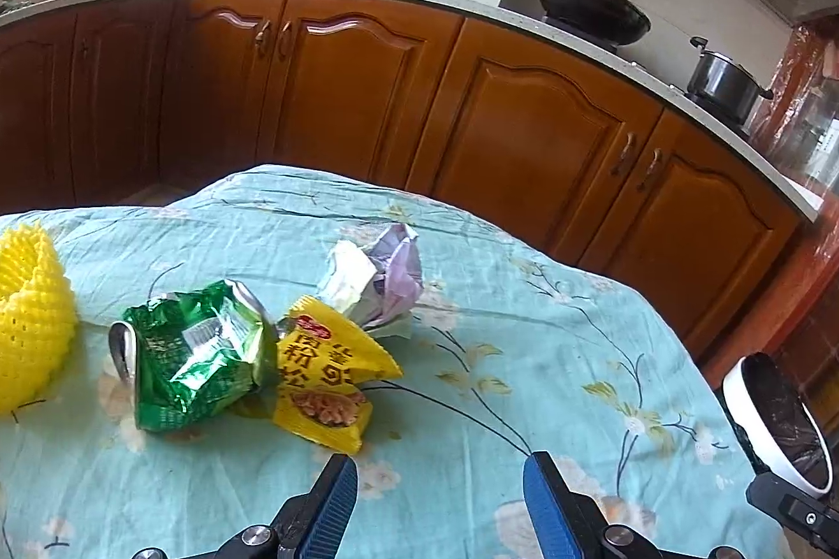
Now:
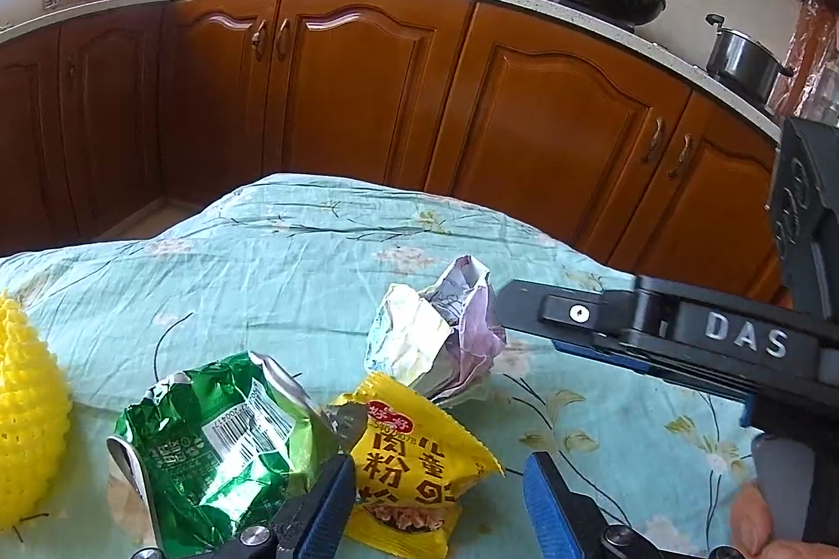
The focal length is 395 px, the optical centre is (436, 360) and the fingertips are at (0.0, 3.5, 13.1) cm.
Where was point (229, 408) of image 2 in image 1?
[205, 319]
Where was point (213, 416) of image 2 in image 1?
[192, 324]
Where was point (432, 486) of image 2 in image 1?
[334, 369]
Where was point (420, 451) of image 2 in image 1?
[331, 349]
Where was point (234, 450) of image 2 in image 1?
[203, 347]
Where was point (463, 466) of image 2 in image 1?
[366, 364]
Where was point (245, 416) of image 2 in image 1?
[215, 326]
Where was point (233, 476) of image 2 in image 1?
[199, 362]
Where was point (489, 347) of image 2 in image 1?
[411, 292]
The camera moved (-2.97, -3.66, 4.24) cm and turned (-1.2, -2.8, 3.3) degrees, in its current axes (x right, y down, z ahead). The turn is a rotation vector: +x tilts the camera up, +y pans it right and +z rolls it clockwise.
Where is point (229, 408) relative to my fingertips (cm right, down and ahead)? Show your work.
Match in image 1: (205, 319)
Lens distortion: too large to triangulate
Depth by eye ≈ 13.9 cm
Right of the camera ≈ -8.1 cm
Down from the camera ≈ 1.9 cm
From the fingertips = (right, down, depth) - fingertips = (-8.1, 1.9, 13.9) - (0.0, 3.5, 13.1) = (-8.1, -1.6, 0.8) cm
If I closed now, would that point be between the fingertips? no
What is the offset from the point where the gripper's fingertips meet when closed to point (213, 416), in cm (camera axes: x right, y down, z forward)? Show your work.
Match in image 1: (192, 324)
Lens distortion: too large to triangulate
Depth by eye ≈ 13.5 cm
Right of the camera ≈ -8.6 cm
Down from the camera ≈ 2.2 cm
From the fingertips = (right, down, depth) - fingertips = (-8.6, 2.2, 13.5) - (0.0, 3.5, 13.1) = (-8.6, -1.3, 0.4) cm
If I closed now, would that point be between the fingertips? no
